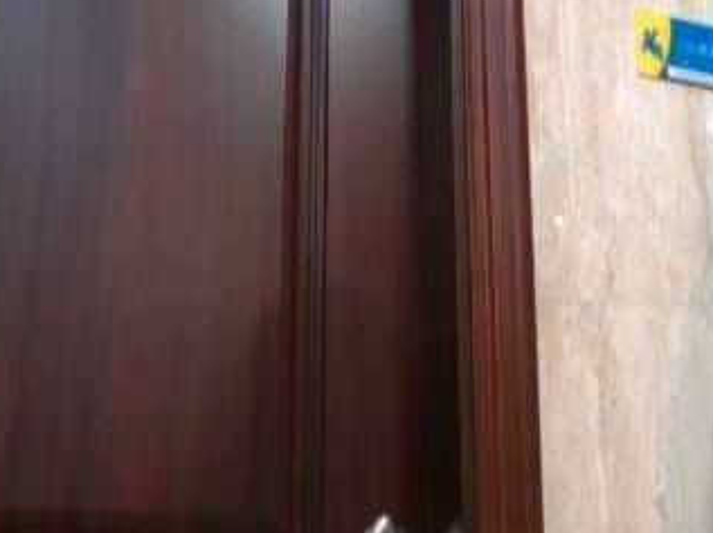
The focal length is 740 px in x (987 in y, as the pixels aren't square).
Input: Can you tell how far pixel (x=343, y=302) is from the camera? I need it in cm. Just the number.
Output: 77.7
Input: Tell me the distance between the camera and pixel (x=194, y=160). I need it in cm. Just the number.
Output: 76.8
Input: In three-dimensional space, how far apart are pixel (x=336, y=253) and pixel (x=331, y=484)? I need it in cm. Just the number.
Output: 18.4
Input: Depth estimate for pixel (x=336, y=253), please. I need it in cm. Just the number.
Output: 78.7
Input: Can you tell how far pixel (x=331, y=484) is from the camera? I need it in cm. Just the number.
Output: 73.1
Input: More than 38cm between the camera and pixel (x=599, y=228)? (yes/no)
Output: Yes
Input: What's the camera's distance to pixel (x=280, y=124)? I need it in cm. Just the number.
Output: 80.4
